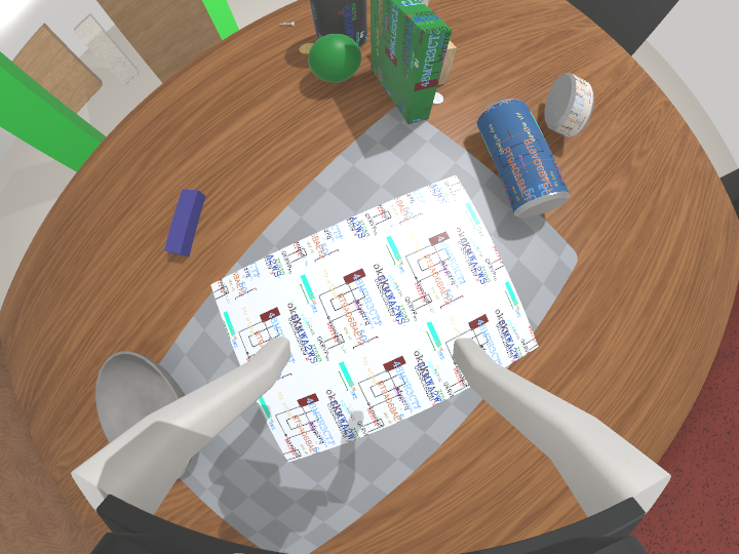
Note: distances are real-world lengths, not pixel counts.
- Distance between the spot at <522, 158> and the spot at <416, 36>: 153 millimeters
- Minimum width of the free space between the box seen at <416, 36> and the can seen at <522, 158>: 53 millimeters
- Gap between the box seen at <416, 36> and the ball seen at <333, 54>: 13 millimeters
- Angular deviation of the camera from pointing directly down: 8°
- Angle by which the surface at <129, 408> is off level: 37°
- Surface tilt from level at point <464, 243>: 0°
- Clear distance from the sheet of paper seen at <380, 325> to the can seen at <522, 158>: 35 millimeters
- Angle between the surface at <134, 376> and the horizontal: 39°
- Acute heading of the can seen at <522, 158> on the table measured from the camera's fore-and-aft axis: 10°
